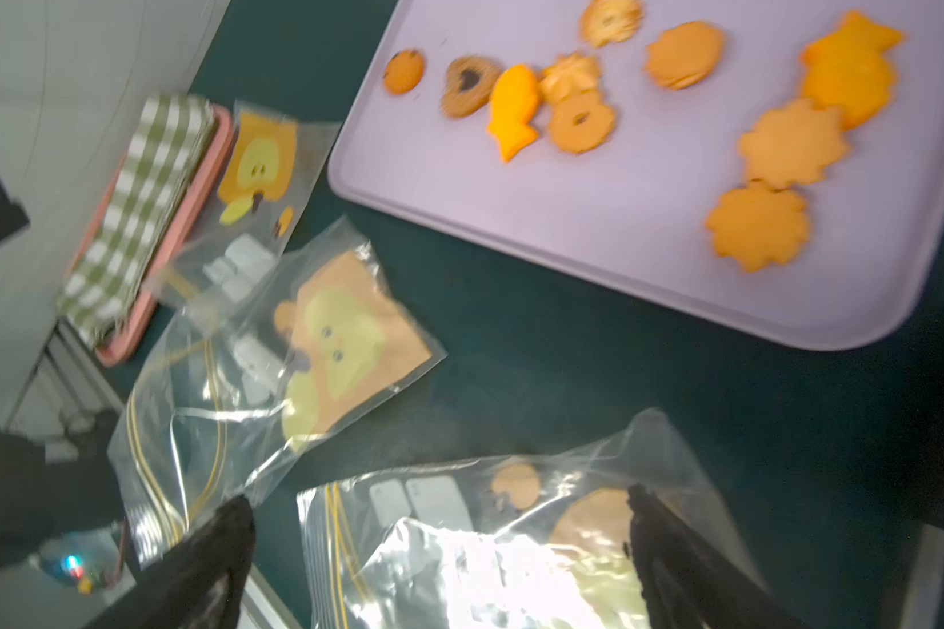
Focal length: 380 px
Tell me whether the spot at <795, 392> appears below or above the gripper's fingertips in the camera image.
The spot at <795, 392> appears above the gripper's fingertips in the camera image.
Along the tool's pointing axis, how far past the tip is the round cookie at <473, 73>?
Close to 29.5 cm.
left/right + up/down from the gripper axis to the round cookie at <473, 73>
Move 2.4 cm right and 10.3 cm up.
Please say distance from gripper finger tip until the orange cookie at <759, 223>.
Estimated at 21.2 cm.
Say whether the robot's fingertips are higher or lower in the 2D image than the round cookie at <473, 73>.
In the 2D image, the robot's fingertips appear lower than the round cookie at <473, 73>.
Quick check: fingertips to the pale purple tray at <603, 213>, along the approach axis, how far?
18.1 cm along the approach axis.
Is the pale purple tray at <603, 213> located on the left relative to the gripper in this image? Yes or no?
No.
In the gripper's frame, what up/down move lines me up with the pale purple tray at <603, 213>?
It's 2.5 cm up.
